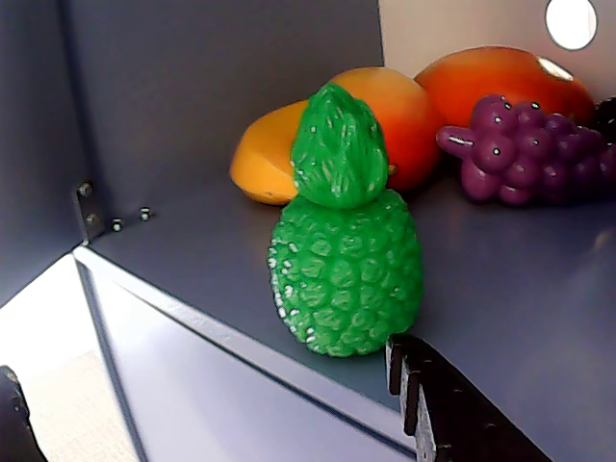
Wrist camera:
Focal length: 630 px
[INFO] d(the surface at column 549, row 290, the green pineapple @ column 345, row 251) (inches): 3.1
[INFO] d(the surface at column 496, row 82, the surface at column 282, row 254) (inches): 6.7
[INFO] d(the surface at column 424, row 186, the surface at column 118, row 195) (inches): 6.1
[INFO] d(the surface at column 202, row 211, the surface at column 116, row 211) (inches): 1.8
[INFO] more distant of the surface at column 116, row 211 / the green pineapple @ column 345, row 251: surface at column 116, row 211
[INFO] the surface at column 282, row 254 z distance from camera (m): 0.163
